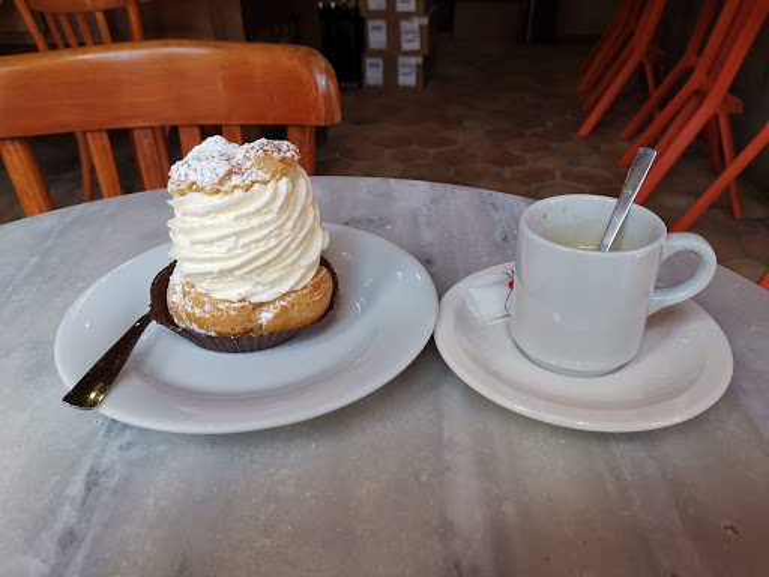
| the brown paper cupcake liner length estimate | 9 cm |
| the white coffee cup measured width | 8 cm |
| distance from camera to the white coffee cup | 42 cm |
